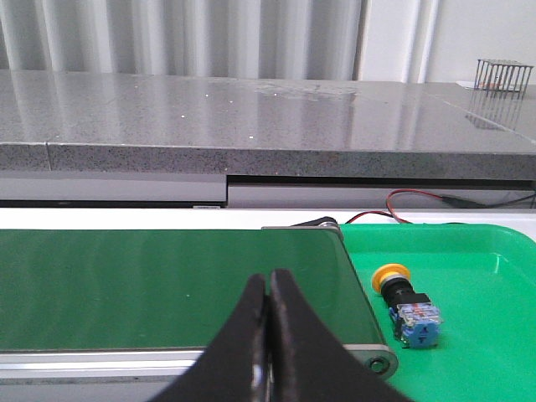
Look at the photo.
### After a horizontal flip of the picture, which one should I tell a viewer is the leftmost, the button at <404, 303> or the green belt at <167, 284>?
the button

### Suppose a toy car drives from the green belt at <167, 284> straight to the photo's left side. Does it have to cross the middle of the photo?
no

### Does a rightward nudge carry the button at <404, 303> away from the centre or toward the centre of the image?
away from the centre

